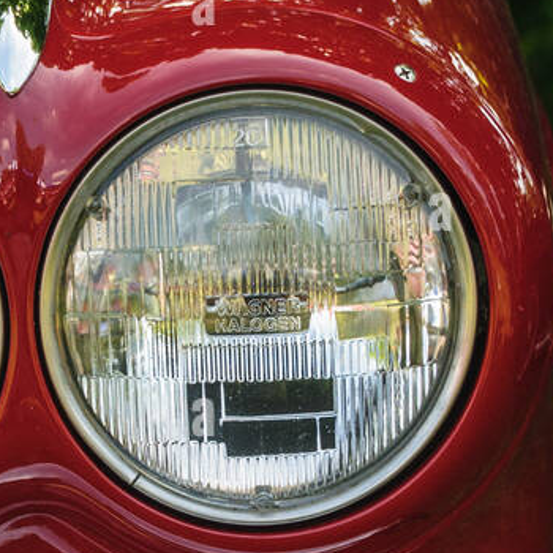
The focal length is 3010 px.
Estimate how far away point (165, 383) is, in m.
1.005
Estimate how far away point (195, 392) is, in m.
1.005
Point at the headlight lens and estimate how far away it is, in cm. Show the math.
Location: (258, 308)
Edge pixels: (78, 432), (438, 185)
Size in pixels = √((438 − 78)² + (432 − 185)²) = 437 px
Physical size ≈ 14.5 cm
Depth = focal length × physical size / size in pixels = 3010 × 14.5 / 437 = 99.9 cm
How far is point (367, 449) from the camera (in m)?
1.004
